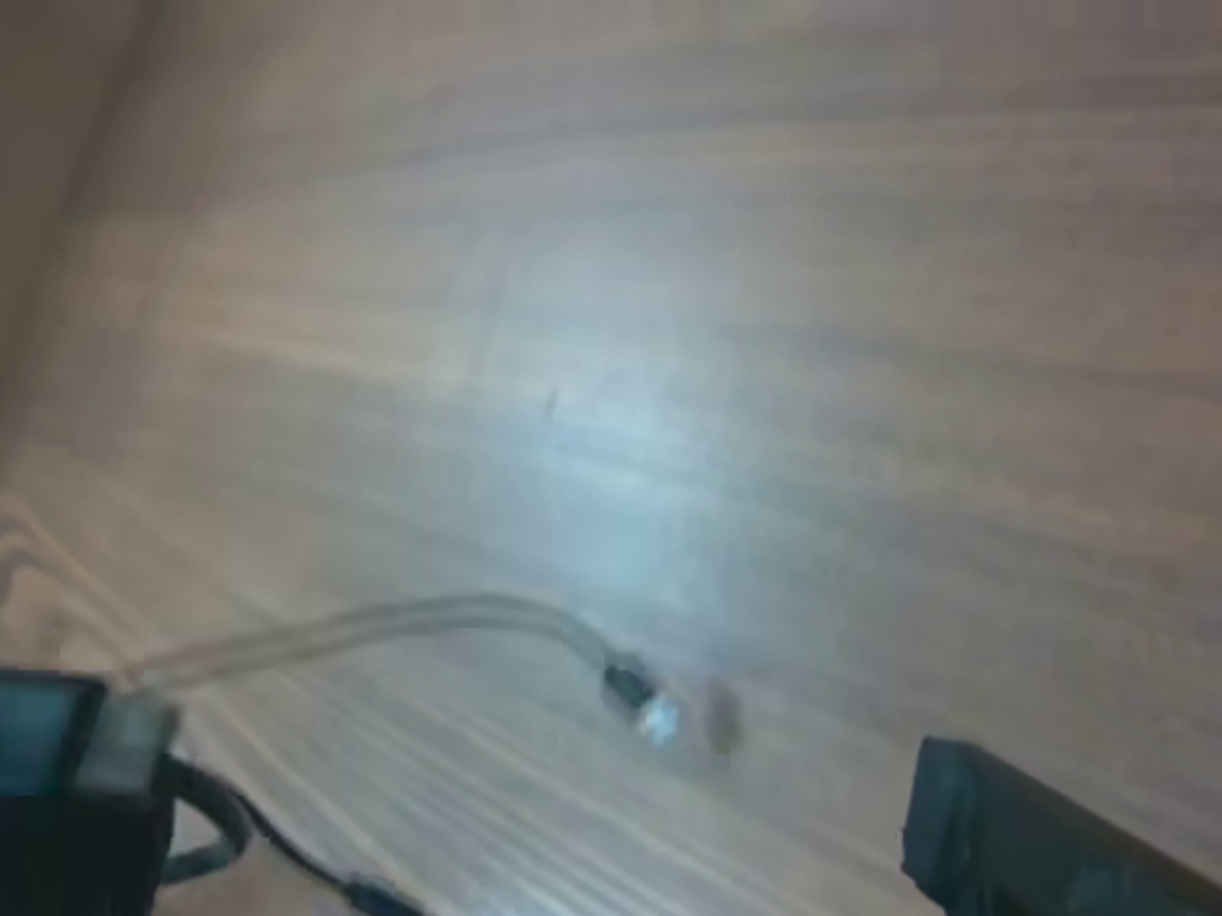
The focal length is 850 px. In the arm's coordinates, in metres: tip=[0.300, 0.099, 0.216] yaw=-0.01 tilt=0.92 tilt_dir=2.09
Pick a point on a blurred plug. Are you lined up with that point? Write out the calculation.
Blurred plug: at (639, 705)
Going straight down, the gripper lands at: (944, 764)
Gap right in the image: about -0.113 m
Gap up in the image: about 0.023 m
Image right, in the arm's axes = (cos(yaw), sin(yaw)) = (cos(-0.01), sin(-0.01)) = (1.000, -0.010)
Image up, in the arm's axes = (-sin(yaw), cos(yaw)) = (0.010, 1.000)
Move = gap right * image right + gap up * image up = -0.113 * (1.000, -0.010) + 0.023 * (0.010, 1.000) = (-0.113, 0.024) m
Target = tip + move = (0.300, 0.099) + (-0.113, 0.024) = (0.187, 0.123) m
Length of the move = sqrt((-0.113)^2 + 0.024^2) = 0.116 m
Lined up (within 0.02 m)? 0.116 >= 0.02, so no
